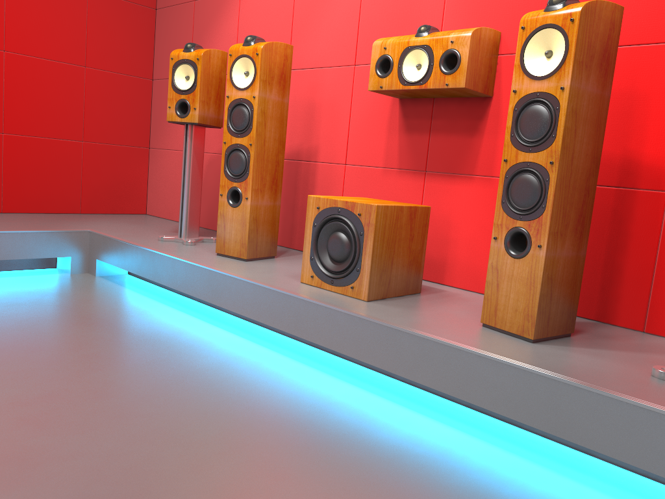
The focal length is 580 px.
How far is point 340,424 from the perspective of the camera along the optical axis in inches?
65.1

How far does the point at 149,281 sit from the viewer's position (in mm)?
3243

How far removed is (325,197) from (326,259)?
0.80 ft

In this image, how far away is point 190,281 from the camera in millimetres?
2597

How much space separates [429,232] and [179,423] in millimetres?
1489

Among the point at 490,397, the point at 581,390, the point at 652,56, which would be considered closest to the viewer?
the point at 581,390

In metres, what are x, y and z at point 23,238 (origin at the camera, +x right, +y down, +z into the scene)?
(-1.63, -0.06, 3.04)

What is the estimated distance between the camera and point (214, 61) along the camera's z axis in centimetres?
305

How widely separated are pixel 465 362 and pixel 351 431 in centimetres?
38

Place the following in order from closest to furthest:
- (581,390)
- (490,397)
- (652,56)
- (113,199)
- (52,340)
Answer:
(581,390), (490,397), (652,56), (52,340), (113,199)

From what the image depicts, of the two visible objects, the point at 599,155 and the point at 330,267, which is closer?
the point at 599,155

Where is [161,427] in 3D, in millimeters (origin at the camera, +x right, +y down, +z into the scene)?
(-455, 474, 1531)

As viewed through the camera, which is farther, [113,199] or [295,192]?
[113,199]

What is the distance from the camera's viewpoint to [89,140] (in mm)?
3998

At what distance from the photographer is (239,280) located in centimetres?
235

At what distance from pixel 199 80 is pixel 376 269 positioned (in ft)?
4.98

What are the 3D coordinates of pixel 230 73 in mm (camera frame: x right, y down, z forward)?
(-480, -825, 2705)

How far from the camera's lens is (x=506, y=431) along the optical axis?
1709 millimetres

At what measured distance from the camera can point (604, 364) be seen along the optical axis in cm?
161

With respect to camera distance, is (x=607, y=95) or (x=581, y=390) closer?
(x=581, y=390)

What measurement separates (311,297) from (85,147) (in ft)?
8.65

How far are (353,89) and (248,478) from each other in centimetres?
211

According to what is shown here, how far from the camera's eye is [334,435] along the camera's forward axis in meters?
1.58
